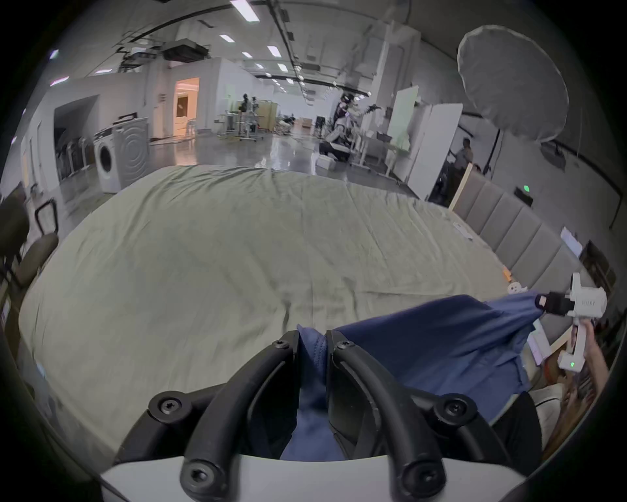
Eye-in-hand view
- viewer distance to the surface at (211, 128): 190.0 in
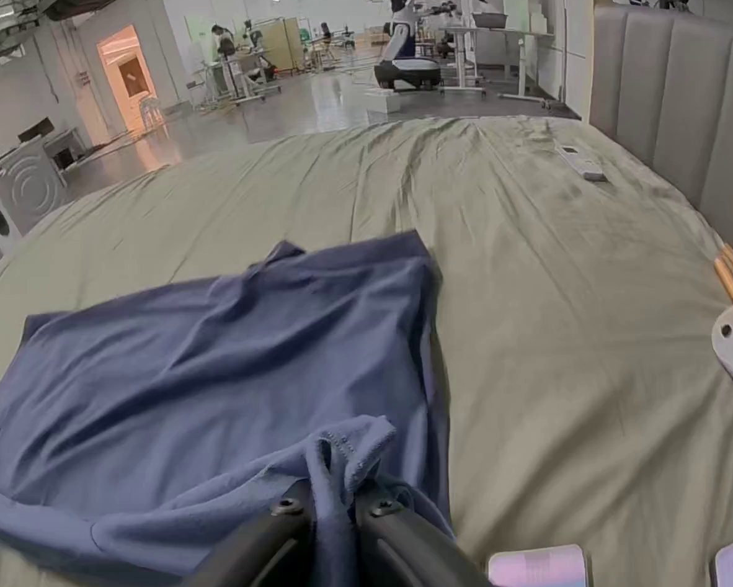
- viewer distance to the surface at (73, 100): 183.0 in
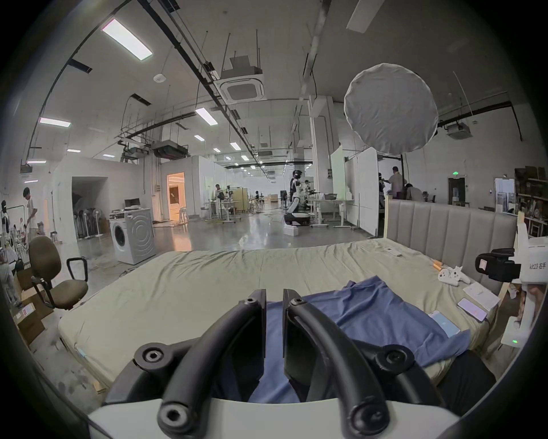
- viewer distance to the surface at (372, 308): 18.2 in
